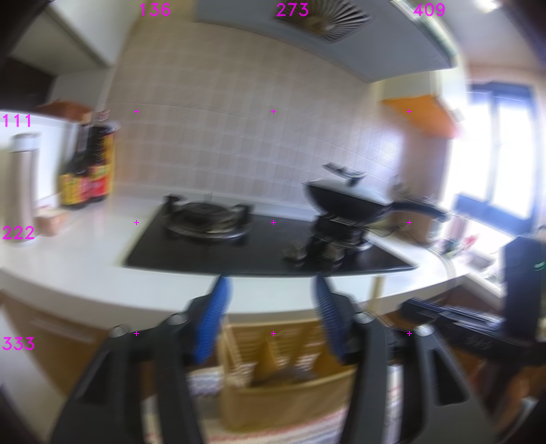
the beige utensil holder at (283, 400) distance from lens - 12.7 cm
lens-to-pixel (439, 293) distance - 47.3 cm
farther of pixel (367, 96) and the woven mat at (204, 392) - Pixel (367, 96)
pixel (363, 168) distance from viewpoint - 95.0 cm
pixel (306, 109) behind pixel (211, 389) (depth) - 55.4 cm
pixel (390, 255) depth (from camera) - 57.8 cm
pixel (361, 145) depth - 90.5 cm
